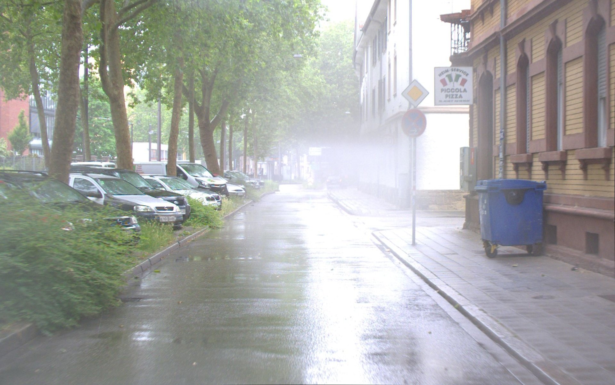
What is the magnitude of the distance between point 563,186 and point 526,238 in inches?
41.2

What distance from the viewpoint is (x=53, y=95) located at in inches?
2157

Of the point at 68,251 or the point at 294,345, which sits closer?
the point at 294,345

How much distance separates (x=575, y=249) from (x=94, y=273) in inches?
339

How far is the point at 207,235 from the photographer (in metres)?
27.1

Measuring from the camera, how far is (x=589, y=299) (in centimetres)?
1278

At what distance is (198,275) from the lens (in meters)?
16.5

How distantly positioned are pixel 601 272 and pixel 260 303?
538 centimetres

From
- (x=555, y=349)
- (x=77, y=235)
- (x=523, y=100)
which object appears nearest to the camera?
(x=555, y=349)

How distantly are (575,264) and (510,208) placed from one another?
5.93 feet

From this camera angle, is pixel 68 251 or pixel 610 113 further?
pixel 610 113

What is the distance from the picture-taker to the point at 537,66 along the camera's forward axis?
2110cm

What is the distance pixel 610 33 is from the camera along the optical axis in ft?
53.1

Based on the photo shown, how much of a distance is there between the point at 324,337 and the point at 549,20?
10.8m

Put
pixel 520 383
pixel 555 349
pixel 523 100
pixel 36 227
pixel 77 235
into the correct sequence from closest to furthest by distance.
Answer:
pixel 520 383 < pixel 555 349 < pixel 36 227 < pixel 77 235 < pixel 523 100

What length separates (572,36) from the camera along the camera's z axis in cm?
1774

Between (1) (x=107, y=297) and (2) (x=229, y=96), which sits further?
(2) (x=229, y=96)

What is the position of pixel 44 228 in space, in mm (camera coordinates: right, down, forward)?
(-2832, 428, 11909)

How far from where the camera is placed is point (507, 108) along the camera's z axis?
2255cm

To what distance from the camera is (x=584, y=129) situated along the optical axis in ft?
55.8

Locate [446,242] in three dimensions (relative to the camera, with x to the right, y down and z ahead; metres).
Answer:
(2.90, 1.09, 22.49)

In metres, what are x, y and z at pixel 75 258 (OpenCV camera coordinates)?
(-2.43, 0.74, 11.61)

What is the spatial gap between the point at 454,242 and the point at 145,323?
12464 mm
